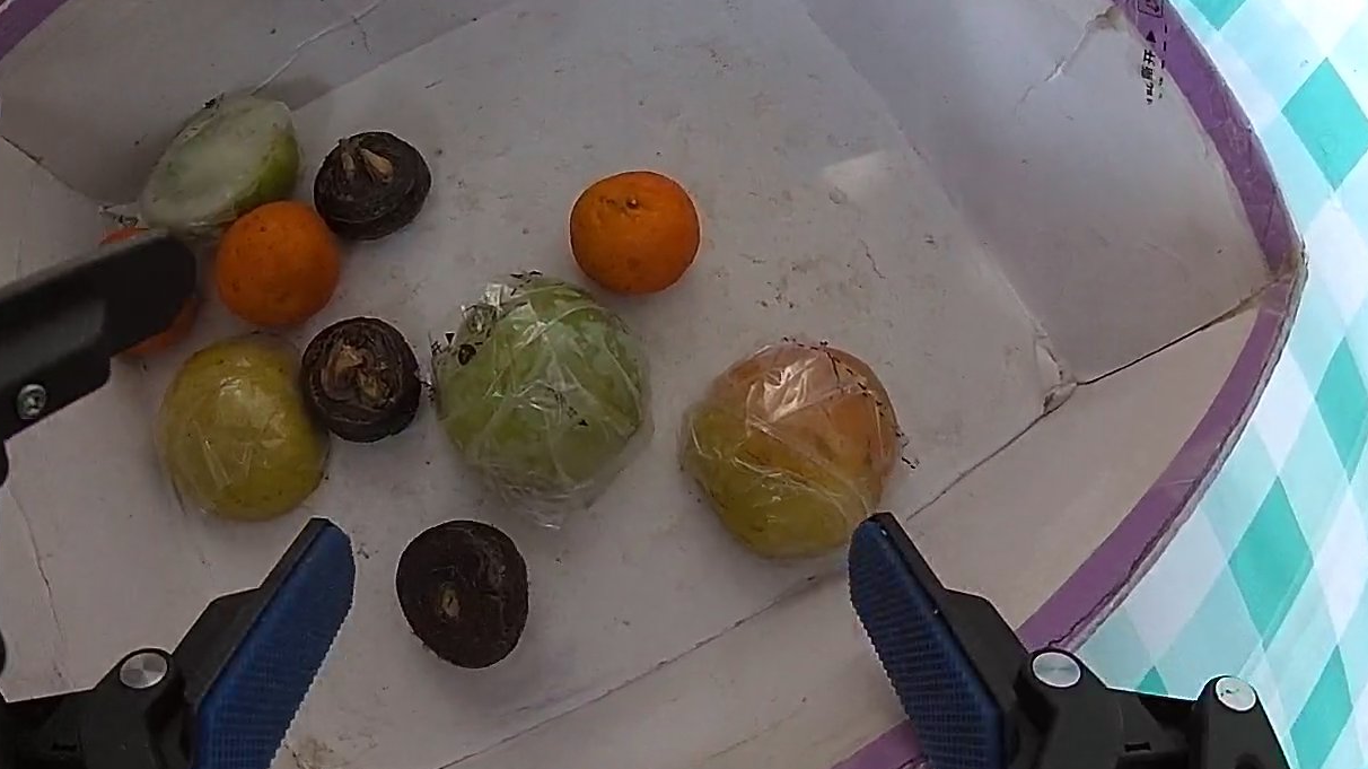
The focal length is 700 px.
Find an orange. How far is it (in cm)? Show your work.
Position in the image: (633, 227)
Edges: (570, 233), (700, 233)
Size in the image = 700 − 570 = 130 px
Actual size ≈ 3.8 cm
Distance from the camera = focal length × actual size ÷ size in the image = 700 × 3.8 ÷ 130 = 20.5 cm
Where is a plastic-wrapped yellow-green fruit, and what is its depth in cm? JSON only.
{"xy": [245, 452], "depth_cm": 19.0}
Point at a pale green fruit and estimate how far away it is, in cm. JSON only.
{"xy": [233, 156], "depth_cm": 20.7}
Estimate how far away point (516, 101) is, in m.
0.248
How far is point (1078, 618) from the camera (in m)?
0.083
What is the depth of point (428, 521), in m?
0.208
